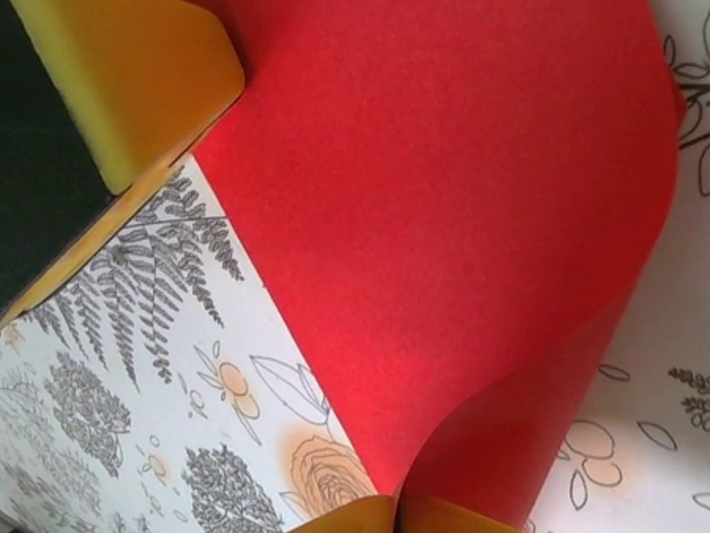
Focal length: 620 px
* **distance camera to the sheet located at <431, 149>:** 10 centimeters
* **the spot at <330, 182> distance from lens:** 11 centimeters
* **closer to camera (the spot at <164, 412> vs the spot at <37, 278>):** the spot at <37, 278>
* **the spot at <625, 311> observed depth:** 9 centimeters
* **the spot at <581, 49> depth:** 8 centimeters
